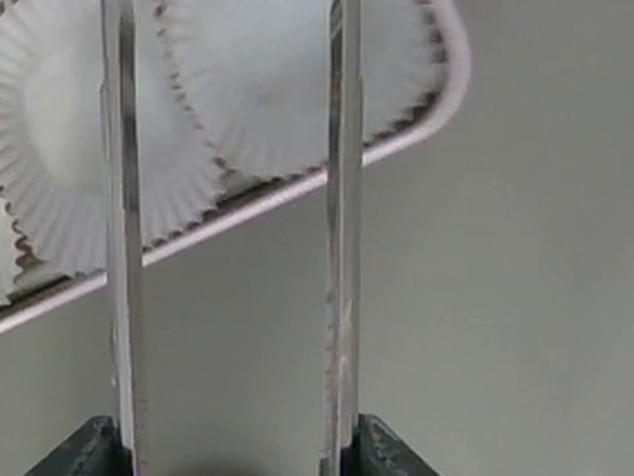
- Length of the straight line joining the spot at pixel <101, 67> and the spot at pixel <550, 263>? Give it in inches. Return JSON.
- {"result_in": 5.9}
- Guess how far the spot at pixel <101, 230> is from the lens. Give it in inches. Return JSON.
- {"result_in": 9.5}
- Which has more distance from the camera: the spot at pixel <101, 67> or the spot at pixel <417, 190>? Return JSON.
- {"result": "spot at pixel <417, 190>"}
